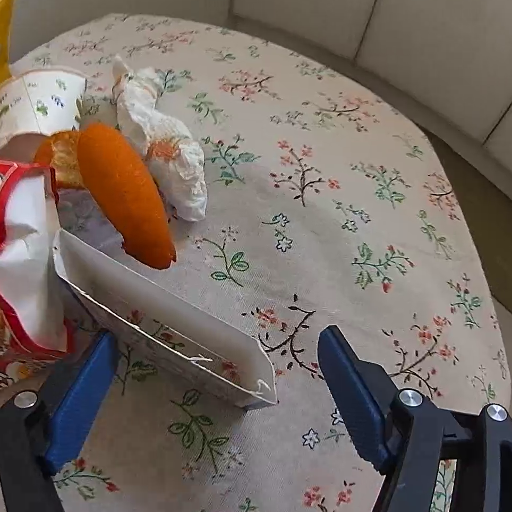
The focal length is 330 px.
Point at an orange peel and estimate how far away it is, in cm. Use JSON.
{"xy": [124, 191], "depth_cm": 12.9}
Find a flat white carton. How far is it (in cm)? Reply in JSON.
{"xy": [167, 318], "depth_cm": 11.5}
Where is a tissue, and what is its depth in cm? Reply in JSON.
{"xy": [167, 143], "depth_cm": 18.0}
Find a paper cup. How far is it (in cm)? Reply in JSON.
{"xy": [34, 106], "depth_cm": 16.6}
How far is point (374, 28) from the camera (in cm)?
59.2
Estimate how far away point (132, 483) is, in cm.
12.0
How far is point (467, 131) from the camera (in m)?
0.614
